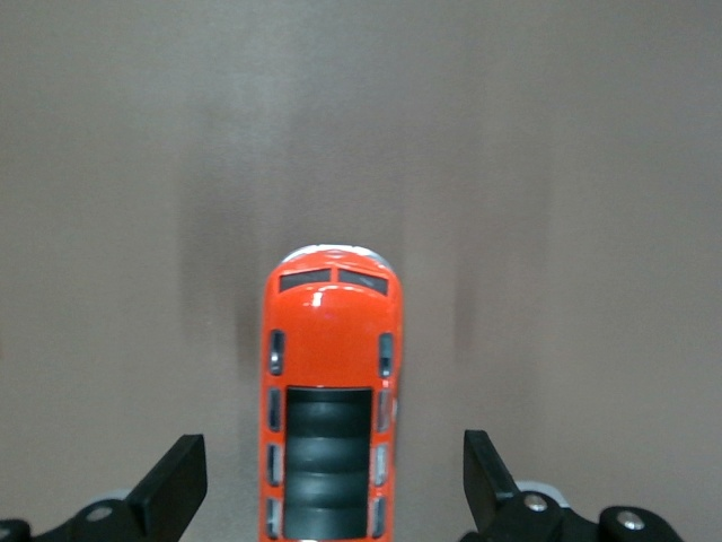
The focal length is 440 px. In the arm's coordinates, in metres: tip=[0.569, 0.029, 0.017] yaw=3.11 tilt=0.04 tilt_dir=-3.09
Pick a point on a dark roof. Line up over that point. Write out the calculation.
Dark roof: pixel (327, 464)
Going straight down, the gripper lands at: (337, 441)
Error right in the picture ≈ -0.001 m
Error up in the picture ≈ 0.008 m, after correcting for the viewing angle (in raw pixels, the point is below the landing spot)
Picture right, in the arm's axes = (cos(yaw), sin(yaw)) = (cos(3.11), sin(3.11)) = (-1.000, 0.032)
Picture up, in the arm's axes = (-sin(yaw), cos(yaw)) = (-0.032, -1.000)
Move = error right · picture right + error up · picture up = -0.001 · (-1.000, 0.032) + 0.008 · (-0.032, -1.000) = (0.001, -0.008) m
New position = tip + move = (0.569, 0.029) + (0.001, -0.008) = (0.570, 0.021) m
Distance to move = √(0.001² + (-0.008)²) = 0.008 m
Lined up before the move (within 0.02 m)? 0.008 < 0.02, so yes
